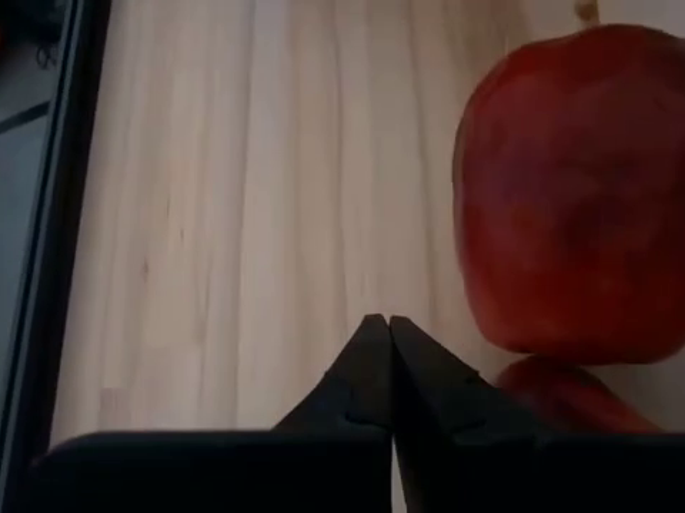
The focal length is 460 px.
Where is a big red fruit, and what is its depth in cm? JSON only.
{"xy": [607, 200], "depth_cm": 9.8}
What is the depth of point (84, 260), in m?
0.279
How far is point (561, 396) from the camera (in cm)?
11.1
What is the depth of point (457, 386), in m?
0.071
